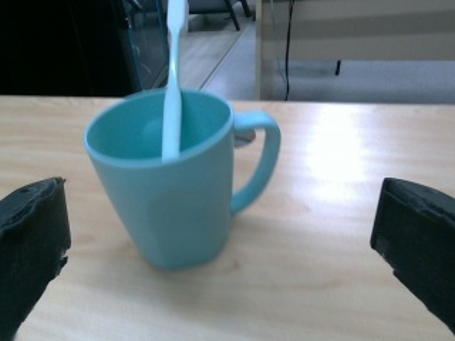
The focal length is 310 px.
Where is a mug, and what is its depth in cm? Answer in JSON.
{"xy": [178, 185], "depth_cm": 15.7}
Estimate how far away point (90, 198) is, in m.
0.288
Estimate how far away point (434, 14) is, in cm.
107.4
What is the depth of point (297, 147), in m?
0.311
